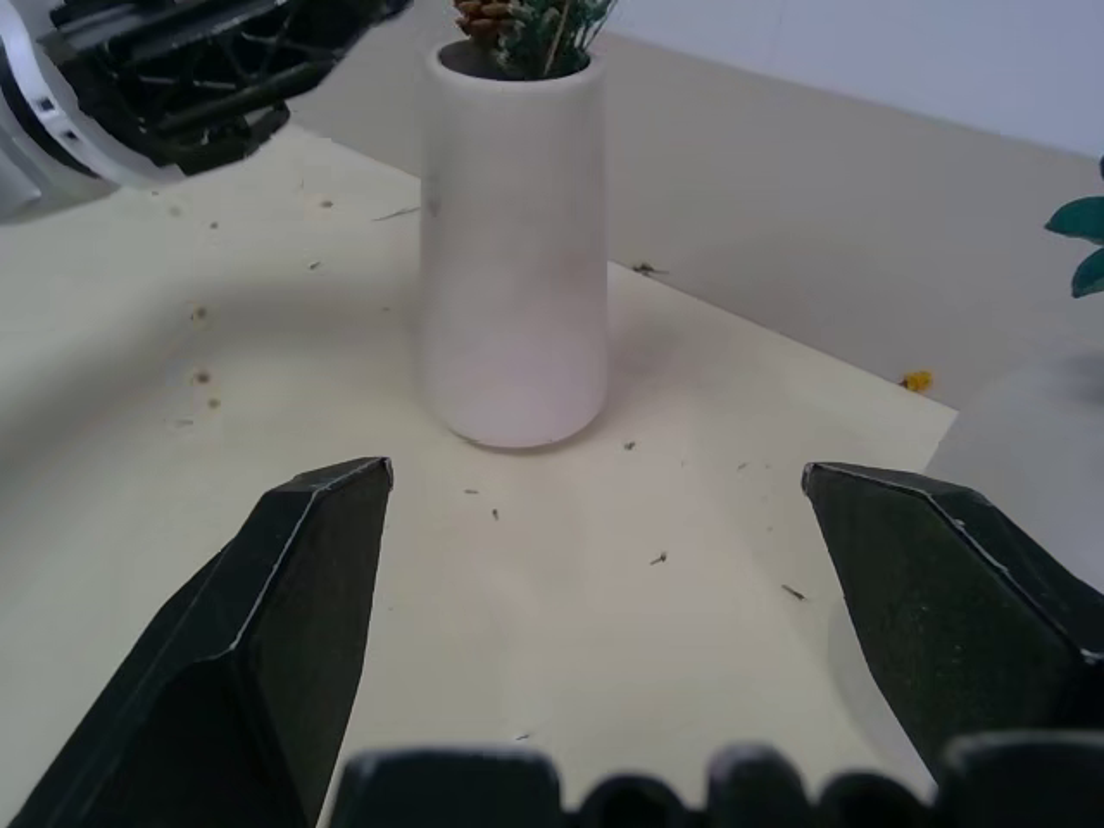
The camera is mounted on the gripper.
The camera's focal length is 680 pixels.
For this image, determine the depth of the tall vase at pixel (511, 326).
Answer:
The camera is 244 mm from the tall vase at pixel (511, 326).
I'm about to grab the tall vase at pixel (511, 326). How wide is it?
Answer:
Something like 64 mm.
